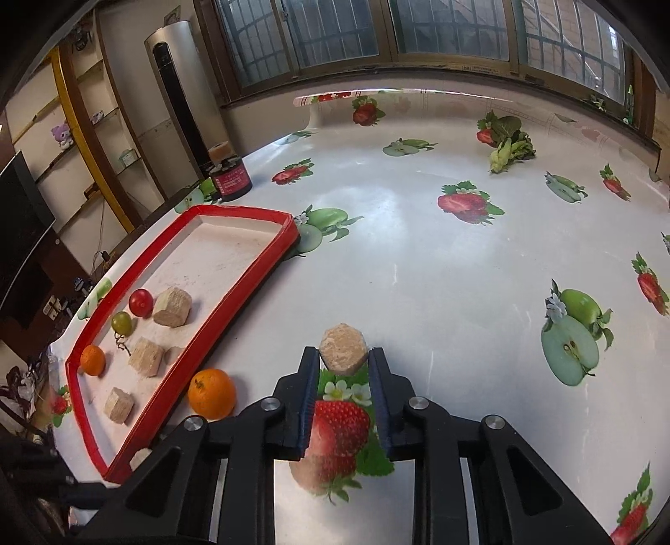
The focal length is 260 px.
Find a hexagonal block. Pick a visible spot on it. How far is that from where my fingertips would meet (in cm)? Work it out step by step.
Where the fingertips would meet: pixel (343, 359), depth ≈ 12.9 cm
Hexagonal block: pixel (343, 349), depth ≈ 11.9 cm
Ahead = object depth - fingertip depth = 11.9 - 12.9 = -1.0 cm
Right of the fingertips ≈ 0.0 cm
Down from the fingertips ≈ -0.8 cm
Straight-line distance = √(ahead² + right² + down²) = √((-1.0)² + 0.0² + (-0.8)²) = 1.3 cm
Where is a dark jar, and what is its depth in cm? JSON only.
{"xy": [232, 177], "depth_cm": 34.2}
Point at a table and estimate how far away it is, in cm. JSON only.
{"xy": [418, 260], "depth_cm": 20.9}
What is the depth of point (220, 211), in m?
0.293
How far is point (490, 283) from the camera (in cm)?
18.0
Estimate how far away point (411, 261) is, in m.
0.209
